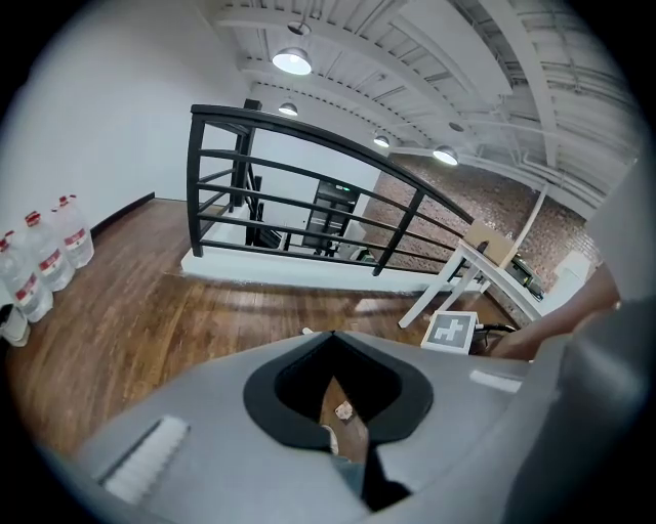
**Judging from the image, how far is the surface at (283, 222) from the surface at (267, 173)? Tell me briefly.**
Roughly 1.82 m in a straight line.

**depth from camera for the surface at (267, 173)
Tell me briefly.**
The surface at (267, 173) sits about 4.45 m away.

**Find the distance between the surface at (206, 193) and the camera. Tell me briefly.**
Close to 3.36 m.

**Which one is more in the foreground, the surface at (419, 153) or the surface at (300, 317)? Tell me briefly.**
The surface at (300, 317) is closest.

**Estimate depth: the surface at (283, 222). Tell me briefly.**
The camera is 5.55 m from the surface at (283, 222).

**How far into the scene is the surface at (325, 225), counting from the camera? Tell me briefly.**
I'd say 6.83 m.

